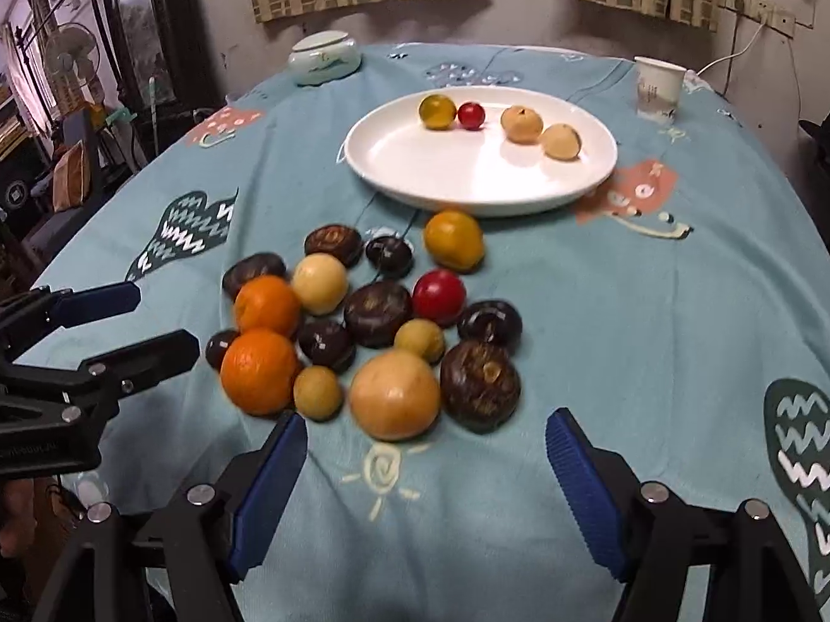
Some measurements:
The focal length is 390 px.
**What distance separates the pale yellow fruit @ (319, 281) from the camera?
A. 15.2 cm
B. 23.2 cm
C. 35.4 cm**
B

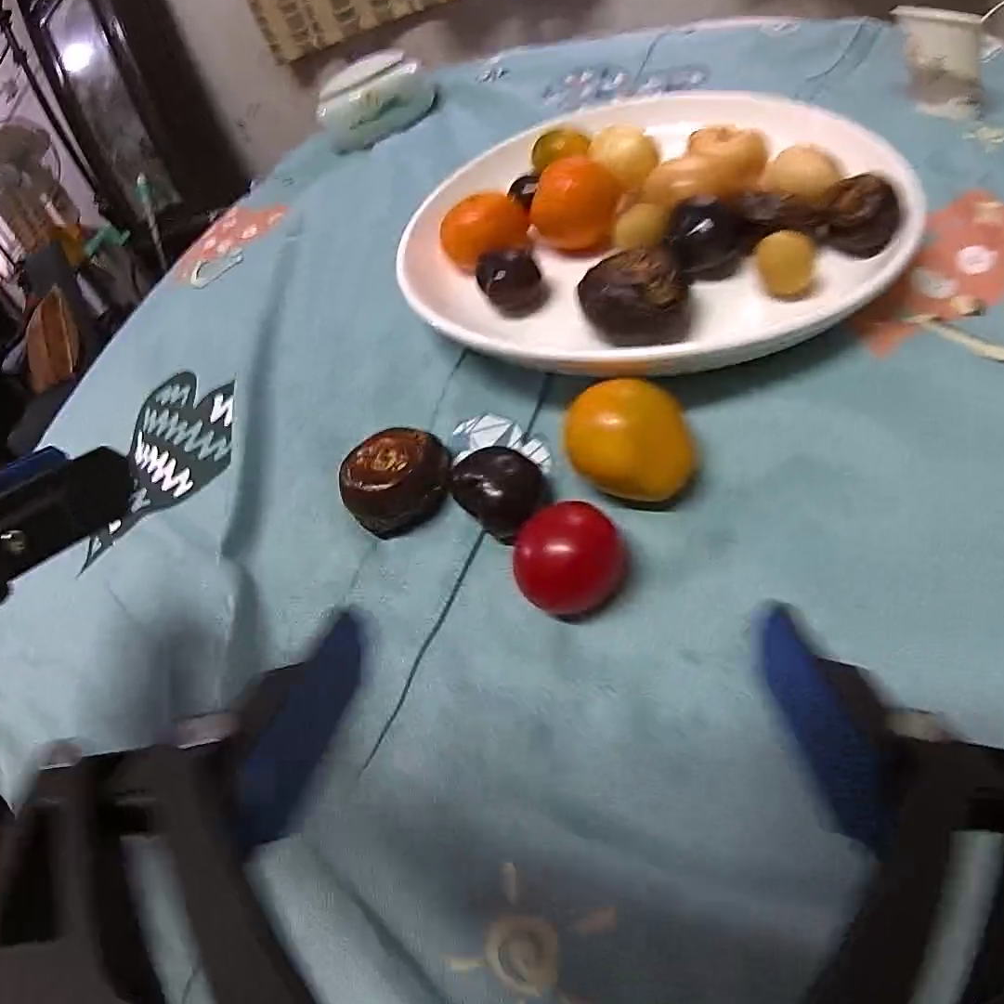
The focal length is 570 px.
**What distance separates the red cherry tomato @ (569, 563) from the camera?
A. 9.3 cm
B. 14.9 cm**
B

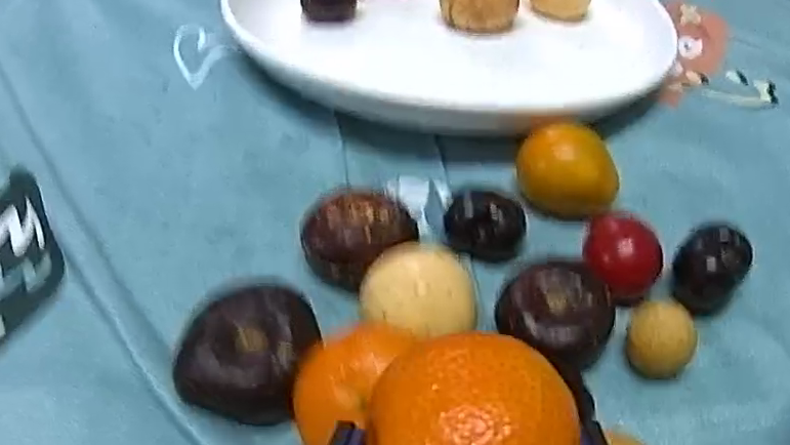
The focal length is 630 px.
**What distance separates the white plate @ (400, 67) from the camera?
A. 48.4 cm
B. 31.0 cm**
B

